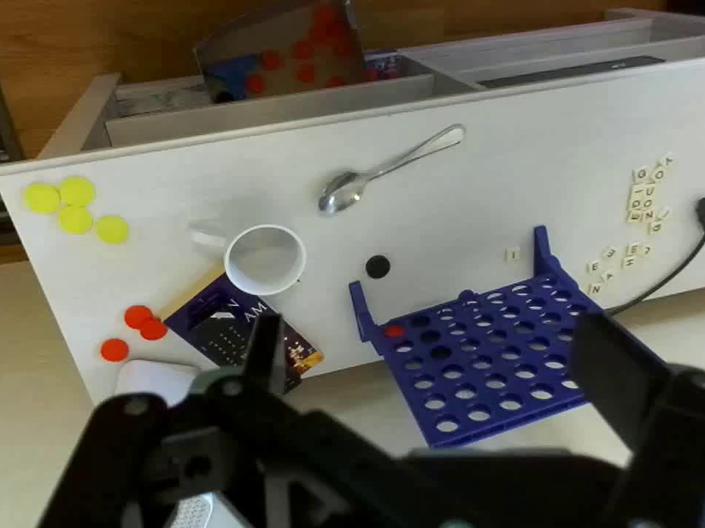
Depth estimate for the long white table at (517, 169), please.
68.1 centimeters, roughly.
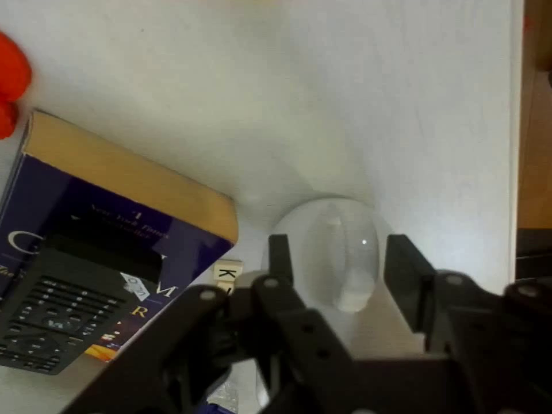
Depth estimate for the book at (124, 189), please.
19.0 centimeters, roughly.
